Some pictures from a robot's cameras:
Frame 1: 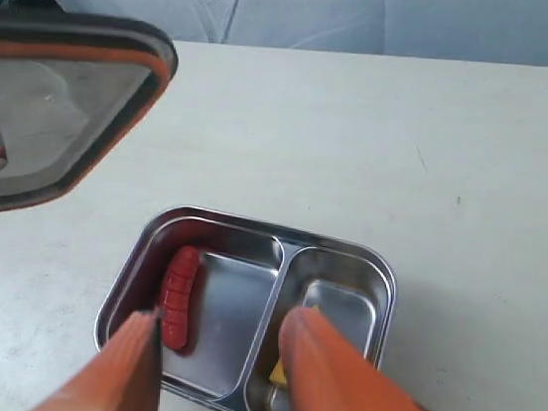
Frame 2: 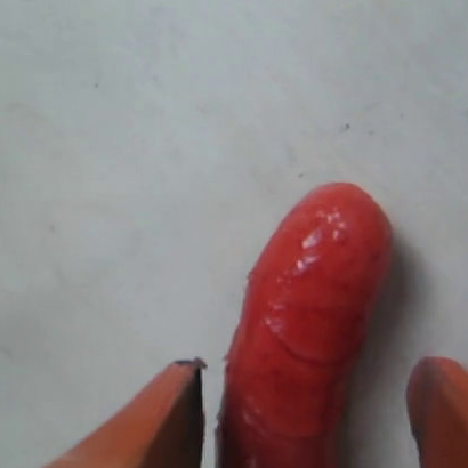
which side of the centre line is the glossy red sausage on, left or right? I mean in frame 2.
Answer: Right
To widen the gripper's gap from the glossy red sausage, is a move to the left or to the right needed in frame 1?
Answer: Right
